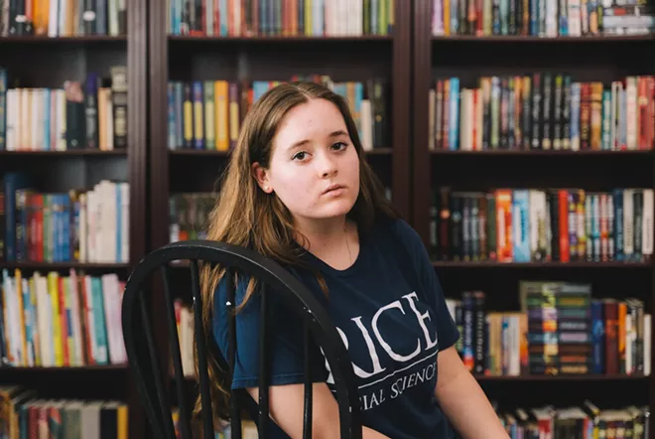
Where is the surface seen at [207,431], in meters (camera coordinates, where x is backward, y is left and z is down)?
(-0.93, 0.15, 0.26)

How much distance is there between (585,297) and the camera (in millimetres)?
2553

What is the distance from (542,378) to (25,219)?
1843 millimetres

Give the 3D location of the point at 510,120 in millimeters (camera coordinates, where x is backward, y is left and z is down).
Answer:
(-2543, -625, -337)

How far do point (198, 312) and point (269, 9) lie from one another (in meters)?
1.80

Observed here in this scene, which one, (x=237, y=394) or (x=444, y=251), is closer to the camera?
(x=237, y=394)

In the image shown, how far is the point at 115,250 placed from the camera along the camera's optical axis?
100 inches

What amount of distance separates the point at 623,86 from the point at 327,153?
183 centimetres

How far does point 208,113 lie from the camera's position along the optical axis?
2.54 m

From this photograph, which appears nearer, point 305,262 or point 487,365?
point 305,262

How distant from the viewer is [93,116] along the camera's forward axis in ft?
8.30

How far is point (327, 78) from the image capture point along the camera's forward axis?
101 inches

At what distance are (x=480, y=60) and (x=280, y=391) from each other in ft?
6.78

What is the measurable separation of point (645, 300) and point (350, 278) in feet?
6.21

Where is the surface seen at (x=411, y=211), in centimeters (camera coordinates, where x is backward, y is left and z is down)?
(-252, -28, -3)

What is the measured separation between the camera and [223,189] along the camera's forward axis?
1.23 metres

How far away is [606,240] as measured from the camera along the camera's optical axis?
8.38 feet

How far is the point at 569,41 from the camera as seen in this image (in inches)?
98.7

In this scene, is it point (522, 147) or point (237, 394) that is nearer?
point (237, 394)

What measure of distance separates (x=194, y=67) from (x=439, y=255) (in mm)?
1140

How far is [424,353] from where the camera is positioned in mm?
1178
